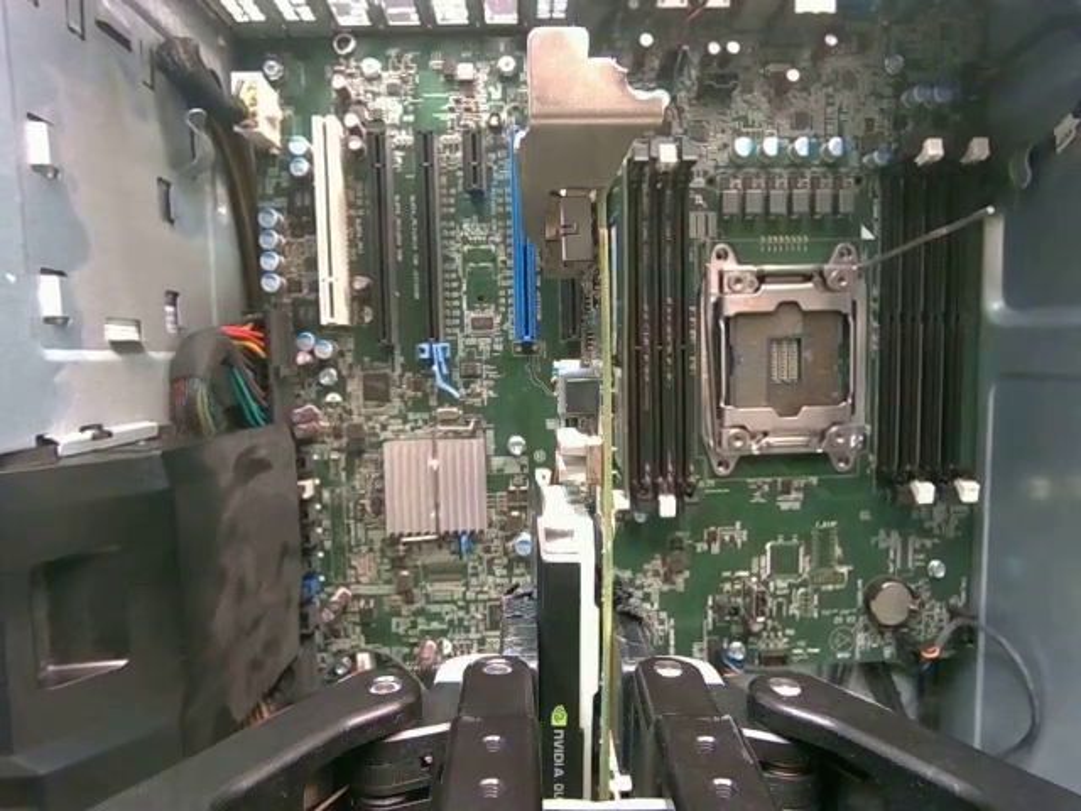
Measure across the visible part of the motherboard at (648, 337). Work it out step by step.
True size ~ 30.2 cm
Edges: (296, 346), (973, 329)
Size in pixels = sqrt((973 - 296)**2 + (346 - 329)**2) = 677 px
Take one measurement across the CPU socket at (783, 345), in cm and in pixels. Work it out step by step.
True size ~ 8.3 cm
Edges: (783, 266), (783, 453)
Size in pixels = 453 - 266 = 187 px
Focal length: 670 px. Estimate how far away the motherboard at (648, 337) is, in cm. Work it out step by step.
Depth = focal length * true size / size in pixels = 670 * 30.2 / 677 = 29.9 cm
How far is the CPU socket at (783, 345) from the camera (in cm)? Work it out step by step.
Depth = focal length * true size / size in pixels = 670 * 8.3 / 187 = 29.7 cm
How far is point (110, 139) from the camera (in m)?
0.198
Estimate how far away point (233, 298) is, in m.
0.277
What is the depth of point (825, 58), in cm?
28.9
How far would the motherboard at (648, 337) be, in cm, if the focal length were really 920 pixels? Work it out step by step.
Depth = focal length * true size / size in pixels = 920 * 30.2 / 677 = 41.0 cm
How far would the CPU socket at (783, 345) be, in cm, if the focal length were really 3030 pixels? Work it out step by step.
Depth = focal length * true size / size in pixels = 3030 * 8.3 / 187 = 134.5 cm
